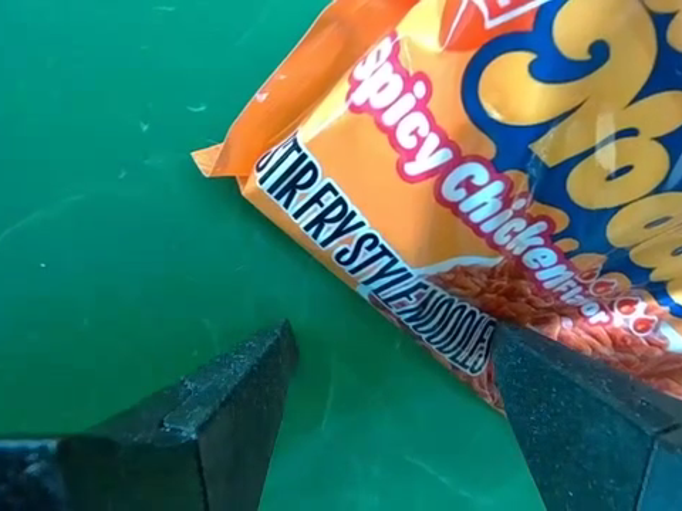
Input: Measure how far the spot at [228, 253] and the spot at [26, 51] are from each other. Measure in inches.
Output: 2.0 in
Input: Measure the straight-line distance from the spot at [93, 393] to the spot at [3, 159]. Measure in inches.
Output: 1.9 in
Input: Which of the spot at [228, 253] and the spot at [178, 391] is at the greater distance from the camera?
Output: the spot at [228, 253]
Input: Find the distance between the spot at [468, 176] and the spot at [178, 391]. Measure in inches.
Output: 2.2 in
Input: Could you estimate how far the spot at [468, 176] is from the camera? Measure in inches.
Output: 3.0 in
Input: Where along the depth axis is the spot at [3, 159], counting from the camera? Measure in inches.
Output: 3.4 in
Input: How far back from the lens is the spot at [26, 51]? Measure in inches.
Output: 3.4 in
